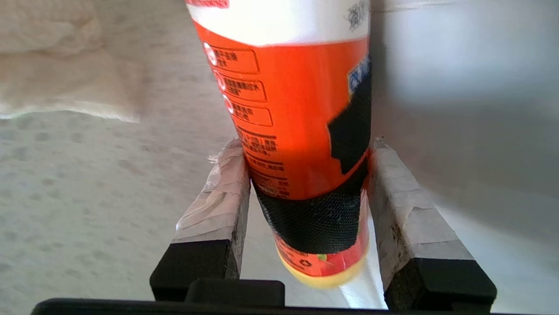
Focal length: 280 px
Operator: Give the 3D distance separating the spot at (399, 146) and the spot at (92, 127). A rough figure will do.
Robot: approximately 14 centimetres
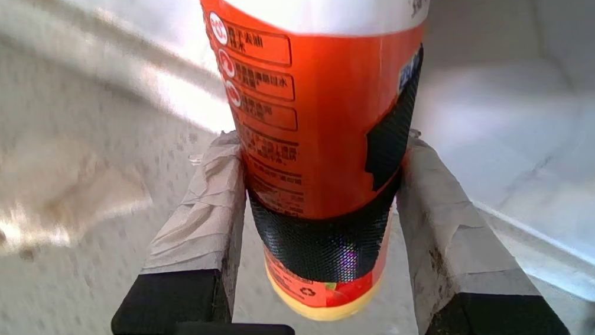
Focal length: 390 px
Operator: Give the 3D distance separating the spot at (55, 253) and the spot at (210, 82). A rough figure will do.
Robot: approximately 12 centimetres
